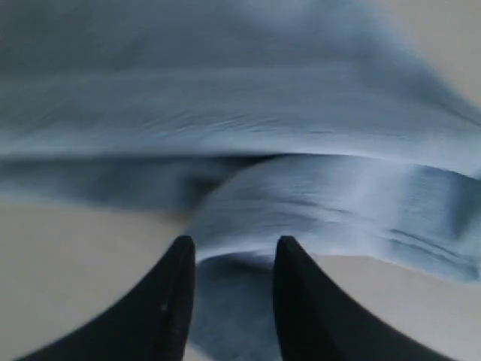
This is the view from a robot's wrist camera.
Would moving the gripper 6 centimeters in its pointing direction leave it still before the towel located at (x=191, y=131)? Yes
how much left or right till im lined up with the towel located at (x=191, y=131) Left: 2.4 centimeters
How much do I need to move up or down, in my own frame, to center the gripper on the towel located at (x=191, y=131)? Up: 2.1 centimeters
